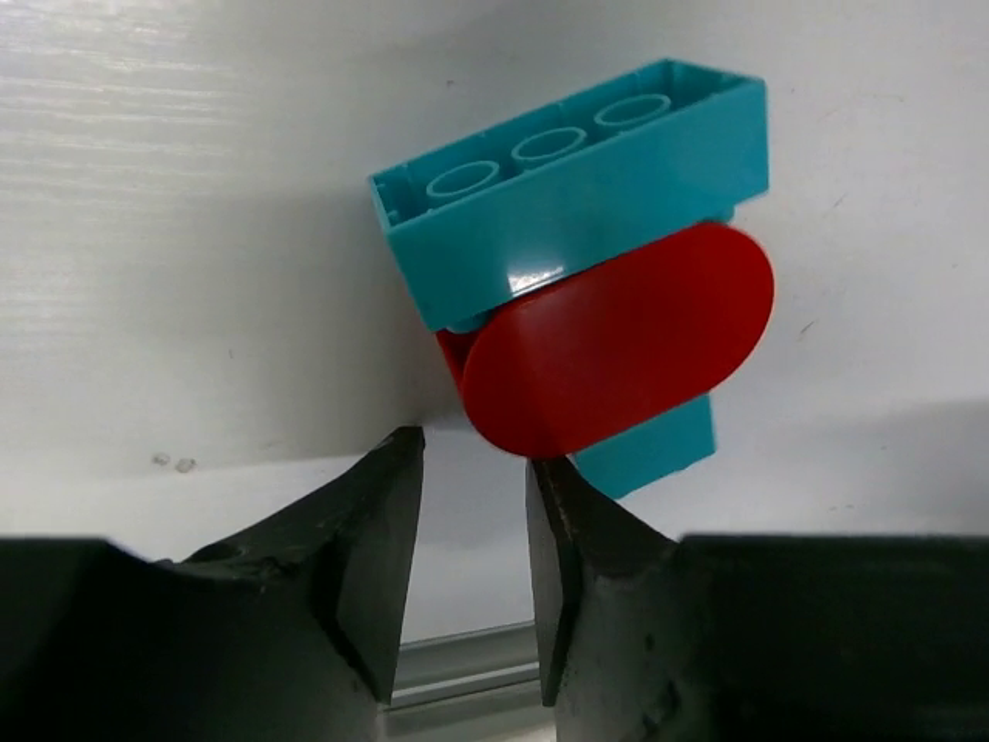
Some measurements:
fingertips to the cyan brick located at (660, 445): 2 in.
